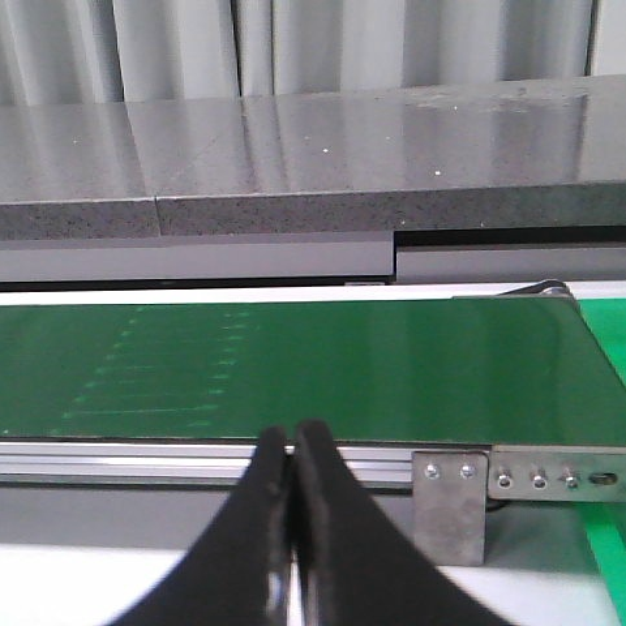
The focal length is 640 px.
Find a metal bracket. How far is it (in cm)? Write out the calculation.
Pixel: (449, 476)
Opposite edges: (414, 507), (484, 507)
Apparent size = 484 - 414 = 70 px
True size ≈ 3.1 cm
Depth = focal length · true size / apparent size = 640 · 3.1 / 70 = 28.3 cm
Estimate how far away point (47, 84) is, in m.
1.19
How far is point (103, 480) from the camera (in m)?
0.33
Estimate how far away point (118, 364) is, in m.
0.38
